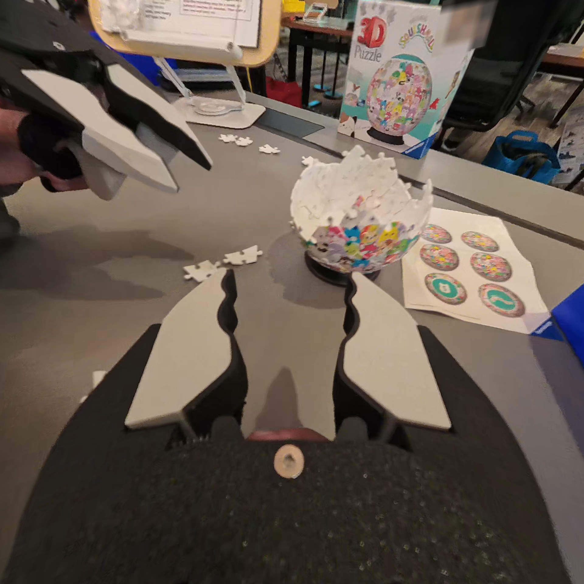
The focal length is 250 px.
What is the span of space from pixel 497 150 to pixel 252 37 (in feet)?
6.135

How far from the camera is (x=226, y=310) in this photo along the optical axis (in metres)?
0.097

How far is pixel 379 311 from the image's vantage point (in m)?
0.096

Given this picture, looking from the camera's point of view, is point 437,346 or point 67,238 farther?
point 67,238

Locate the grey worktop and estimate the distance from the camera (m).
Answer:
(221, 205), 0.354 m

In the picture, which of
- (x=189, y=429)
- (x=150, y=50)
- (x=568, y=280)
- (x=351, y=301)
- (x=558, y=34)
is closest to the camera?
(x=189, y=429)

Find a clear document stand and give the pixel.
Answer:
(218,110)

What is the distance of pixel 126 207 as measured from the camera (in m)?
0.340

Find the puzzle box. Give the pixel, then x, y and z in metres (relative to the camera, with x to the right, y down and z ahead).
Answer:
[398,79], at (0.186, -0.372, 0.429)

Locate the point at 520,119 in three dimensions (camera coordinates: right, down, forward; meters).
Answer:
(2.662, -2.010, 2.853)

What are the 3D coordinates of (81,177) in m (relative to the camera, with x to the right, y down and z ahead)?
(-0.172, -0.094, 0.200)

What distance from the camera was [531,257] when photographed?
12.31 inches

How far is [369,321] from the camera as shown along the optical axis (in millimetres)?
91

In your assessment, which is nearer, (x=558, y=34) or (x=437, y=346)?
(x=437, y=346)

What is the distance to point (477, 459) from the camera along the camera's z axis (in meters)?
0.054

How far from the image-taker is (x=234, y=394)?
0.234 feet

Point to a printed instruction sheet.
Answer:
(467,268)

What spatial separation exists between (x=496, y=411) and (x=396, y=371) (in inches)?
0.97

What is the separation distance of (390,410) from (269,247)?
0.262m

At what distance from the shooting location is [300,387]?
0.651 ft

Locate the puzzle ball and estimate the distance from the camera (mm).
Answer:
[360, 218], 186 mm

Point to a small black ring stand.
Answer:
(328,273)

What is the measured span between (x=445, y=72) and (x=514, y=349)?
43.2 cm
